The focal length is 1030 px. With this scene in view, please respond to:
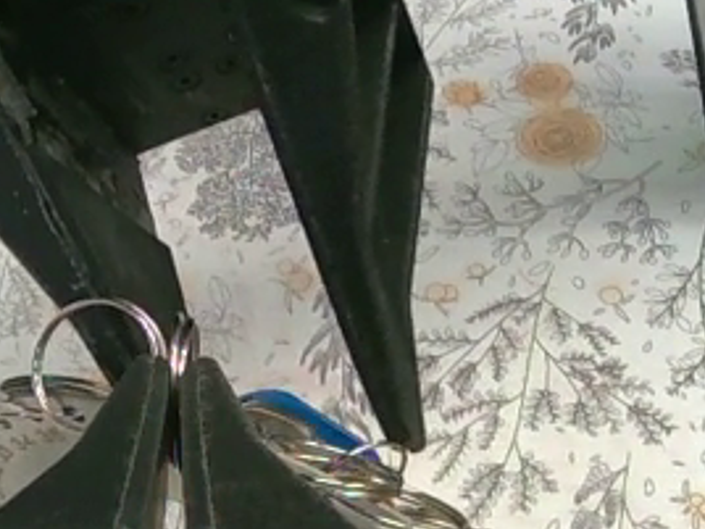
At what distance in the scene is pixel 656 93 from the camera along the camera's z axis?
510 millimetres

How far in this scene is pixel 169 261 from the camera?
20.5cm

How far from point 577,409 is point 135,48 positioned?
0.264 metres

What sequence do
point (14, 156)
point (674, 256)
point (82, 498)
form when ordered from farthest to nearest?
point (674, 256)
point (14, 156)
point (82, 498)

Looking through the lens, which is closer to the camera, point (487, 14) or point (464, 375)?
point (464, 375)

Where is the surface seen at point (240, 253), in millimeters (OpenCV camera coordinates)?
(-53, -5, 474)

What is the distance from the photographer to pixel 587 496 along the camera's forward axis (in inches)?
14.88

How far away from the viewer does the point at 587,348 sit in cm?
41.9

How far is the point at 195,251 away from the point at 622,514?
21.7 centimetres

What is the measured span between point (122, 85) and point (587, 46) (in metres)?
0.388

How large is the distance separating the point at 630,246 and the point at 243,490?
1.237ft

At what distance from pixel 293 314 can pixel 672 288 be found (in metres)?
0.154

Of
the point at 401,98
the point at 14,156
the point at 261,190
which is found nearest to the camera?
the point at 14,156

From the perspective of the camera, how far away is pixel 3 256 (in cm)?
49.2

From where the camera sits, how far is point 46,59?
7.08 inches

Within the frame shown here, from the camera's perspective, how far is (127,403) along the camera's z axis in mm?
121

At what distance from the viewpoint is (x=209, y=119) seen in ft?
0.697

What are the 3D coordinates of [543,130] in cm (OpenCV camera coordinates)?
(8.9, -6.4, 50.3)

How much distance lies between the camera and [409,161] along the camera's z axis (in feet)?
0.657

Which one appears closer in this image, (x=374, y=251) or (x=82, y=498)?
(x=82, y=498)

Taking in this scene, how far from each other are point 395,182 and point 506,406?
0.226 metres

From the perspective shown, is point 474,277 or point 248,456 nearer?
point 248,456

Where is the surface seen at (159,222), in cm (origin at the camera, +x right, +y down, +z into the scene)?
(-9.5, -2.1, 49.4)
